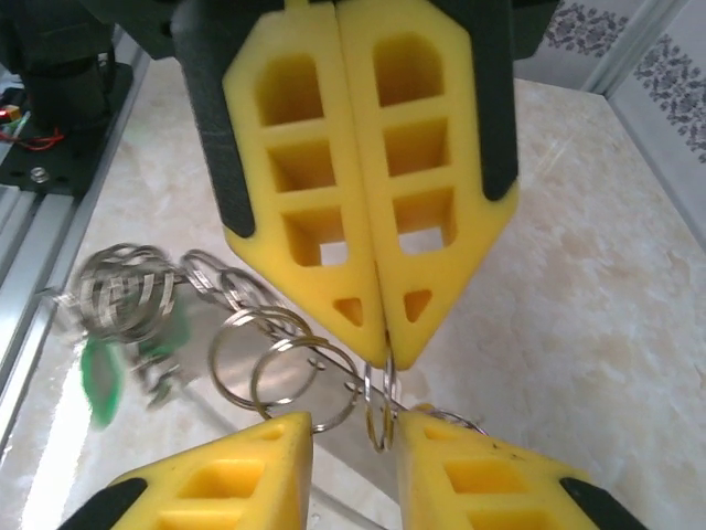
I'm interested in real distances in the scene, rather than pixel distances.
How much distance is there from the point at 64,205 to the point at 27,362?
0.482ft

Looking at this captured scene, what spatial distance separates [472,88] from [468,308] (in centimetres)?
36.4

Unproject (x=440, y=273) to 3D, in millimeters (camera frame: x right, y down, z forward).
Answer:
(15, 1, 74)

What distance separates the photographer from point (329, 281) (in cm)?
7.5

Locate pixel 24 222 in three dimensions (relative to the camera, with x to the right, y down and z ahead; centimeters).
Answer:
(-27.7, -4.0, 36.2)

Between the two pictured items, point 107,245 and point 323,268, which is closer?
point 323,268

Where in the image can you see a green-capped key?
(102, 380)

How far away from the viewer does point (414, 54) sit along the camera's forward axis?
6.9 centimetres

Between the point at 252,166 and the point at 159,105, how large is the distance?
0.479m

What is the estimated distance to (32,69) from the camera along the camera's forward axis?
349mm

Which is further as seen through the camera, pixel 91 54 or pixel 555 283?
pixel 555 283

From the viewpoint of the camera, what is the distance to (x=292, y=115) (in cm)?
7.8

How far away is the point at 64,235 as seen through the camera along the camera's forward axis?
0.362m

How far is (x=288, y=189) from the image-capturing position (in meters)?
0.077

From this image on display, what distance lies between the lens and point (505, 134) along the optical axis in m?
0.069

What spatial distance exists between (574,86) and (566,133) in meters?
0.220

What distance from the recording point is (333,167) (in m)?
0.070
